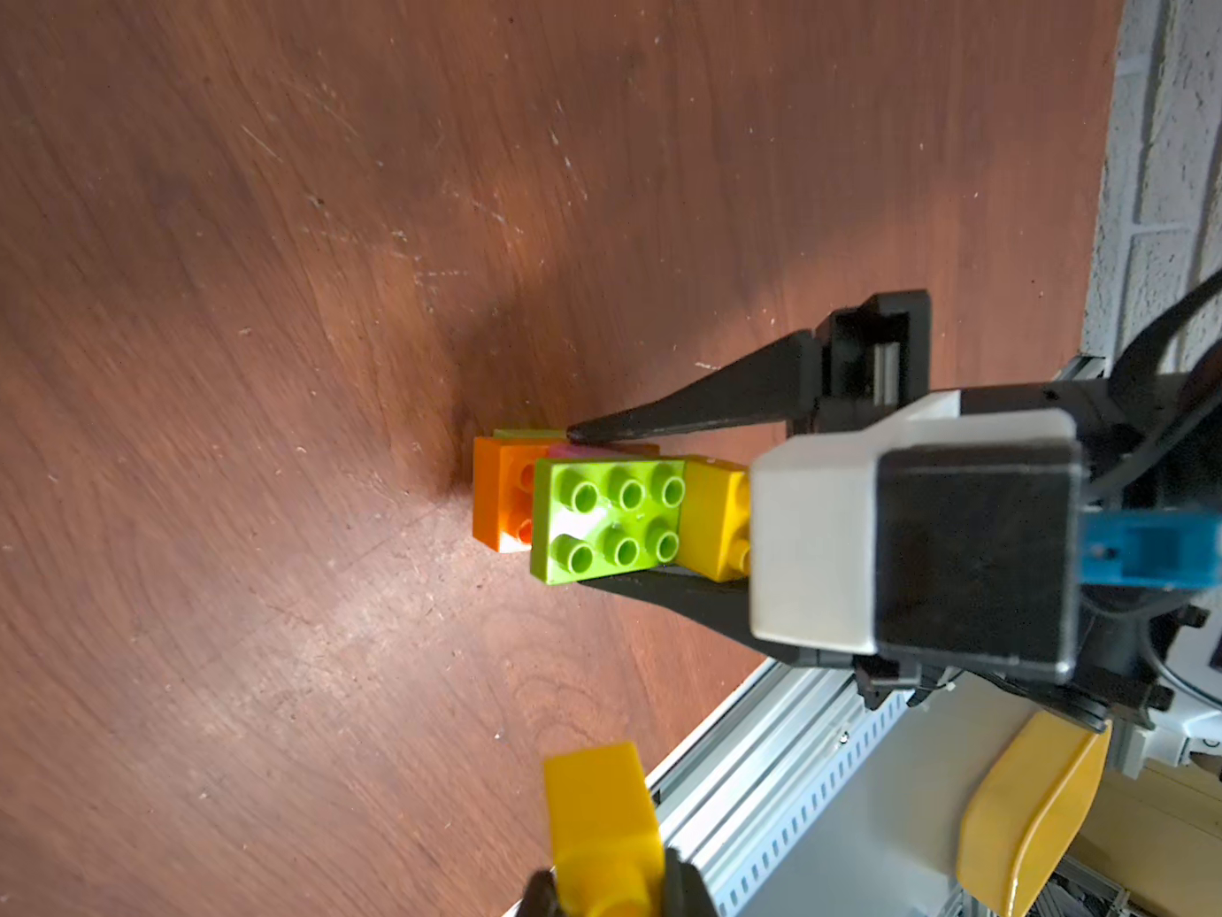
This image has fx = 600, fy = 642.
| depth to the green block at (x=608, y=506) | 6.8 inches. |
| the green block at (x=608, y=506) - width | 1.3 inches. |
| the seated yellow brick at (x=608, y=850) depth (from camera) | 3.3 inches. |
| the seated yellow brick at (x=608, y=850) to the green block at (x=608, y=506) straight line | 4.1 inches. |
